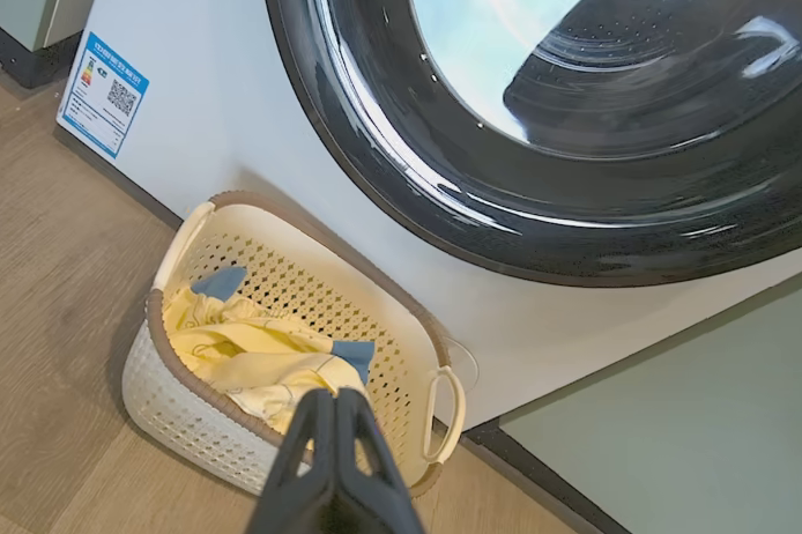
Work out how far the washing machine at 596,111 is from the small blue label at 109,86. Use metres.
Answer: About 0.442 metres.
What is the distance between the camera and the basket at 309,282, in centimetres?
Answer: The camera is 59.8 centimetres from the basket at 309,282.
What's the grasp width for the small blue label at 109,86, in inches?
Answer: Looks like 2.9 inches.
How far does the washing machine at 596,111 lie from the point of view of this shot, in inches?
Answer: Roughly 16.8 inches from the viewpoint.
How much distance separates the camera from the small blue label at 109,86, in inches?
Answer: Its depth is about 21.5 inches.
